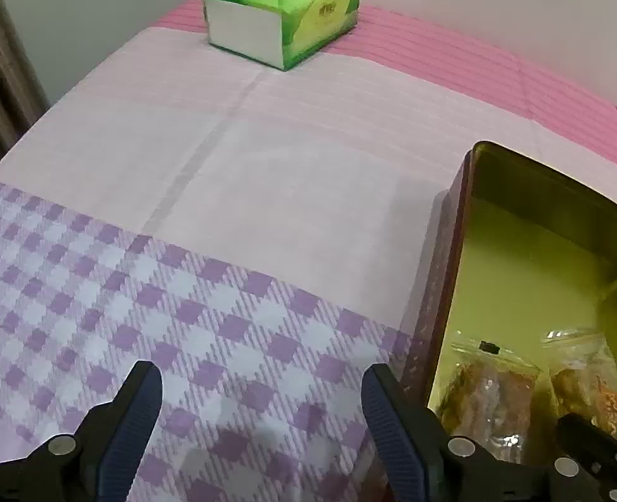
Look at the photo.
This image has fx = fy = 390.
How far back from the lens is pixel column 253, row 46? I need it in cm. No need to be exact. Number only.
32

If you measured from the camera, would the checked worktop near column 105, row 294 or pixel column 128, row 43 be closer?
checked worktop near column 105, row 294

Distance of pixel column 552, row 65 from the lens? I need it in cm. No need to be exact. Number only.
38

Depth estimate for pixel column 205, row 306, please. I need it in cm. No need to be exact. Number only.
20

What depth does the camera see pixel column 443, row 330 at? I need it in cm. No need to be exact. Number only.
15

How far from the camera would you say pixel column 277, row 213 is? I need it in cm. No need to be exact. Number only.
23

